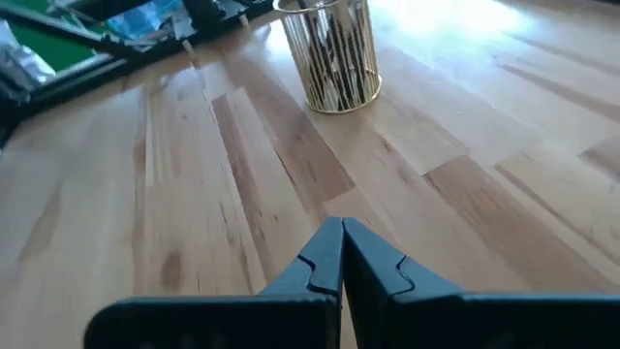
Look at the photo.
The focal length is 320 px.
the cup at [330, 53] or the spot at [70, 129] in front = The cup at [330, 53].
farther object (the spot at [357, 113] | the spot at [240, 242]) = The spot at [357, 113].
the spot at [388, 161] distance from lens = 247 millimetres.
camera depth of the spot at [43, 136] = 460 millimetres.
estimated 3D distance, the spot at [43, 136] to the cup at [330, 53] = 461 millimetres.
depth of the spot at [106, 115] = 449 millimetres.
